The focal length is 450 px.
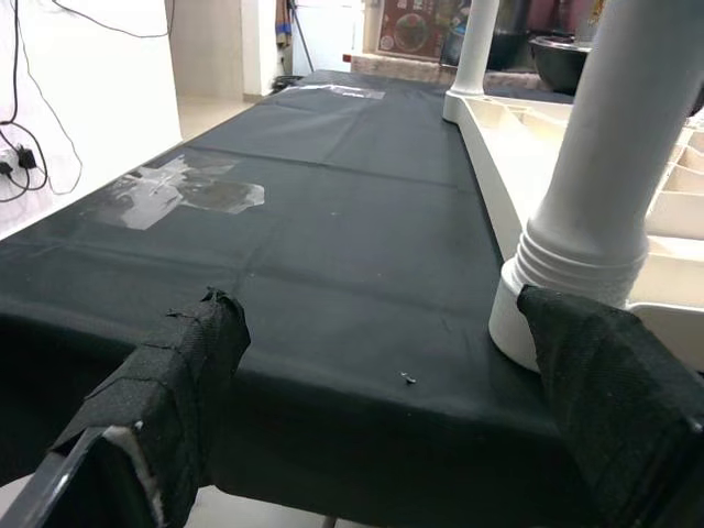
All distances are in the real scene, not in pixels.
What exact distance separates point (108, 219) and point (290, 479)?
0.693 ft

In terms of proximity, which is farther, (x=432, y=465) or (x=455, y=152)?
(x=455, y=152)

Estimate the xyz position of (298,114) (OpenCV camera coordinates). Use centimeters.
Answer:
(-7.9, -19.9, 58.7)

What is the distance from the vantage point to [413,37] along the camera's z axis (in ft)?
4.054

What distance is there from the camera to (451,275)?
282 mm

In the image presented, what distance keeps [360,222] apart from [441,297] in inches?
3.94

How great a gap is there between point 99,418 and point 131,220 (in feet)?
0.903

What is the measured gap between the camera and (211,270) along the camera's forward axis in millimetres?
263

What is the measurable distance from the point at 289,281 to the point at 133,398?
0.195 metres

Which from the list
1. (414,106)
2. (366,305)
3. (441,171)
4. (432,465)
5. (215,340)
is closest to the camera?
(215,340)

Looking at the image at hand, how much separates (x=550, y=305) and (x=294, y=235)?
231mm

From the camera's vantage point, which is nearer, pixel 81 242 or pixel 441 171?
pixel 81 242

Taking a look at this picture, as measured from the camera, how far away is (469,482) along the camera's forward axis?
0.194 meters

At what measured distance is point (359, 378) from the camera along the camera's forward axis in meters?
0.196

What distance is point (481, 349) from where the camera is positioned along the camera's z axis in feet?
0.728

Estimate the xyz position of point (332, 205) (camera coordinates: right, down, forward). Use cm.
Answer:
(-2.1, -4.9, 35.5)

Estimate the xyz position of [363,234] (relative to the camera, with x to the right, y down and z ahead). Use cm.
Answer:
(0.3, -2.2, 31.6)

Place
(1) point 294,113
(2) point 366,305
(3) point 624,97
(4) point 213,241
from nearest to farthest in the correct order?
1. (3) point 624,97
2. (2) point 366,305
3. (4) point 213,241
4. (1) point 294,113

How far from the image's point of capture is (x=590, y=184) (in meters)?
0.177

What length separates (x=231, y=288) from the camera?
24.9cm

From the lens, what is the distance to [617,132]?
163 mm

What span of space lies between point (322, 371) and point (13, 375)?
0.514ft

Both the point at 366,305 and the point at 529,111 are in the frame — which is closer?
the point at 366,305
